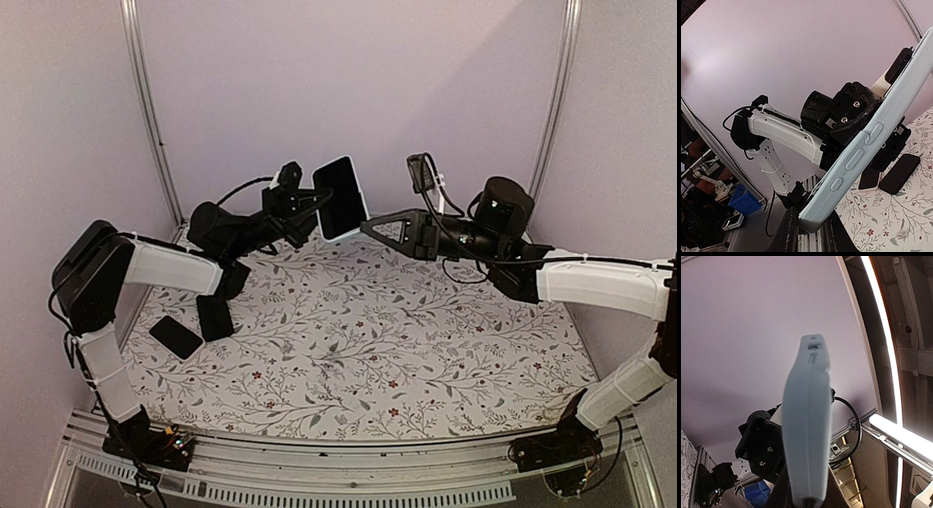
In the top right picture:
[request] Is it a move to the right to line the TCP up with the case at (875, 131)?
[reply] Yes
